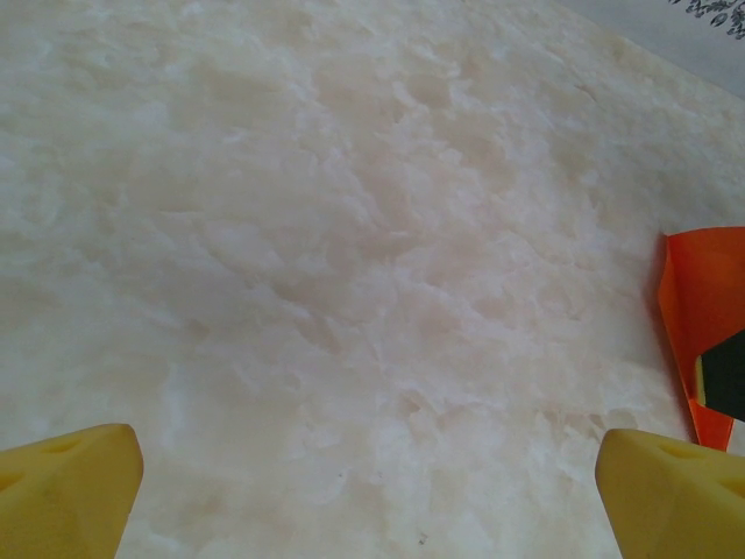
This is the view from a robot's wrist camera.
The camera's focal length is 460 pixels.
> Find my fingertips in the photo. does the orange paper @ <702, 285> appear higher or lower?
Higher
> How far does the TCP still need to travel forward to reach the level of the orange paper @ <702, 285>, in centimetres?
About 23.4 centimetres
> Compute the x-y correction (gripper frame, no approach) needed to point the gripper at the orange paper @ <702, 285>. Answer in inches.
9.8 inches right, then 3.0 inches down
